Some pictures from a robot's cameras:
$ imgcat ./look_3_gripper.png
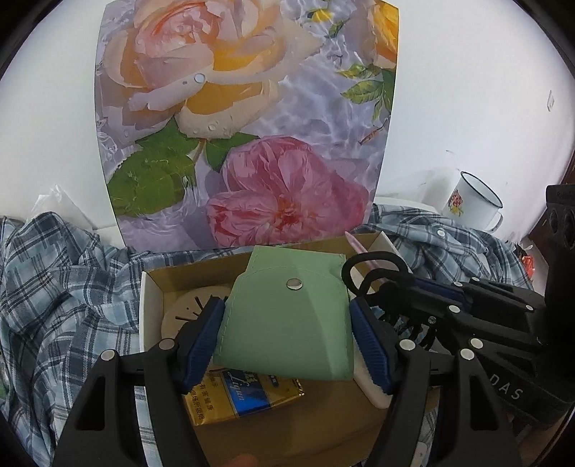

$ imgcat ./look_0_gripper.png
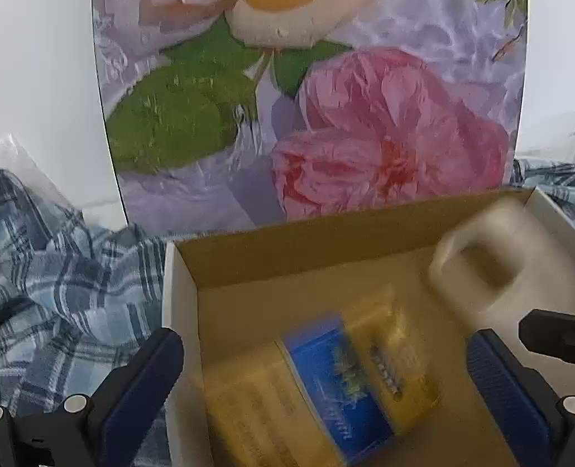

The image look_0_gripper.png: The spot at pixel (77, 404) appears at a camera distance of 68 mm.
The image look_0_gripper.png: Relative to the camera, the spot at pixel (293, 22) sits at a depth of 172 mm.
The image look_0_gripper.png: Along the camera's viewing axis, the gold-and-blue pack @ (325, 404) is 127 mm out.
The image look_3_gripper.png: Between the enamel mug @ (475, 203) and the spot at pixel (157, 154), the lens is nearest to the spot at pixel (157, 154).
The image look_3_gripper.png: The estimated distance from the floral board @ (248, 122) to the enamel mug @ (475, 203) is 364 mm.
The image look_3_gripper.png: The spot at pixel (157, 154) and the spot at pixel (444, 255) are 336 mm apart.
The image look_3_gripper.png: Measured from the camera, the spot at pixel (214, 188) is 199 mm away.
